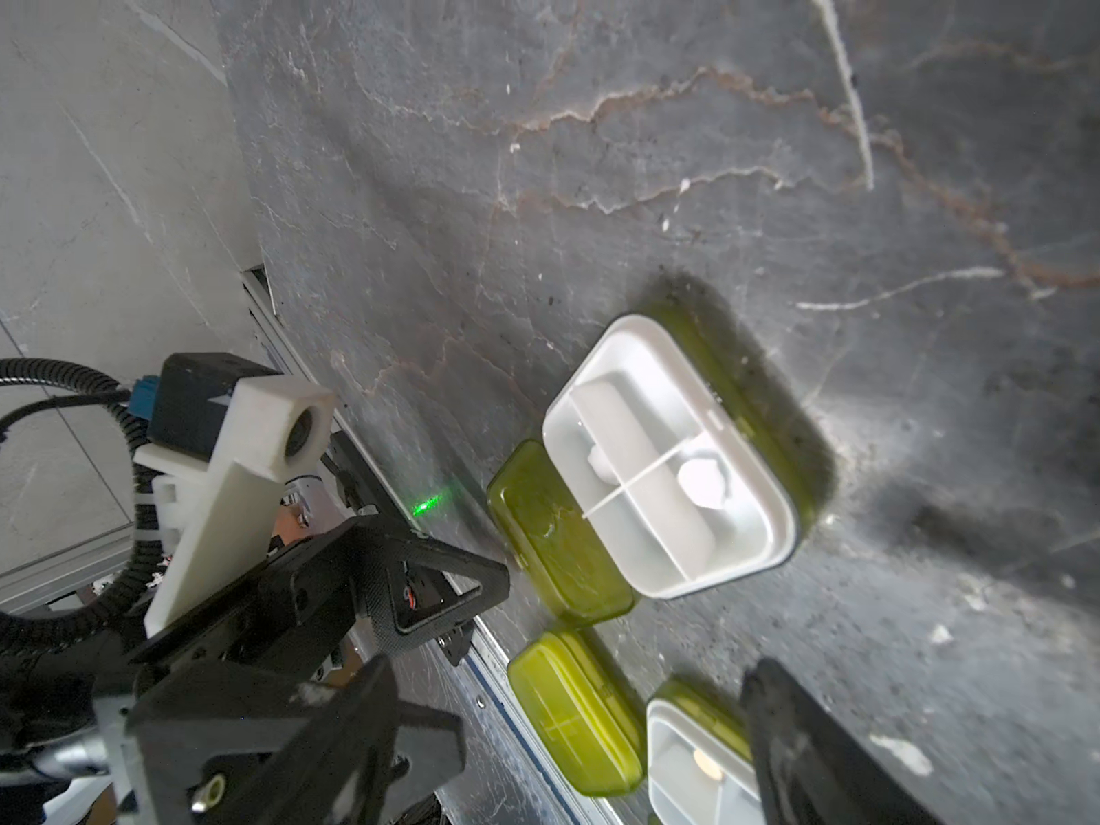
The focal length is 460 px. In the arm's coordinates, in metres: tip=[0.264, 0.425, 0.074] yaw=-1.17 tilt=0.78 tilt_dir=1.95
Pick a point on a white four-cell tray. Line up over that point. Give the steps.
White four-cell tray: pixel (671, 464)
Where the gripper would land: (697, 563)
Error right in the picture ≈ -0.012 m
Error up in the picture ≈ 0.023 m
Picture right, in the arm's axes = (cos(yaw), sin(yaw)) = (cos(-1.17), sin(-1.17)) = (0.390, -0.921)
Picture up, in the arm's axes = (-sin(yaw), cos(yaw)) = (0.921, 0.390)
Move = error right · picture right + error up · picture up = -0.012 · (0.390, -0.921) + 0.023 · (0.921, 0.390) = (0.017, 0.020) m
Goal = tip + move = (0.264, 0.425) + (0.017, 0.020) = (0.281, 0.445) m
Distance to move = √(0.017² + 0.020²) = 0.026 m
Lined up to begin with (within 0.02 m)? 0.026 ≥ 0.02, so no
